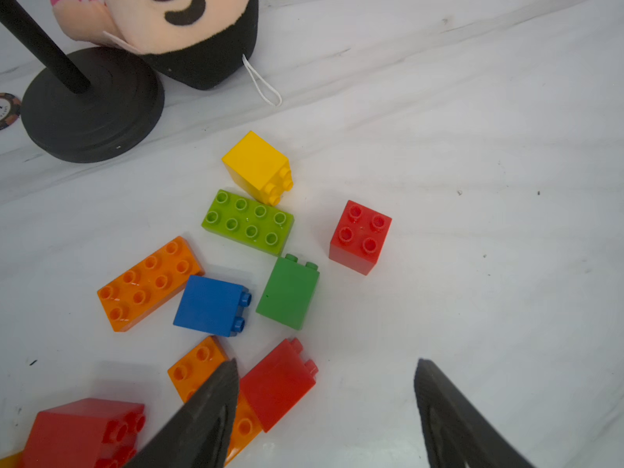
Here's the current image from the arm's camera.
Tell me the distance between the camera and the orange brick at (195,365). 17.3 cm
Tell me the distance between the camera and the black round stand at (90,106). 22.9 cm
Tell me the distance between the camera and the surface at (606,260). 19.1 cm
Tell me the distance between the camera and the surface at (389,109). 24.2 cm
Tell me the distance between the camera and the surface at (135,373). 18.2 cm
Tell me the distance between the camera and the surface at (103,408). 16.4 cm
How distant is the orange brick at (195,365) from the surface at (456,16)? 40.1 cm
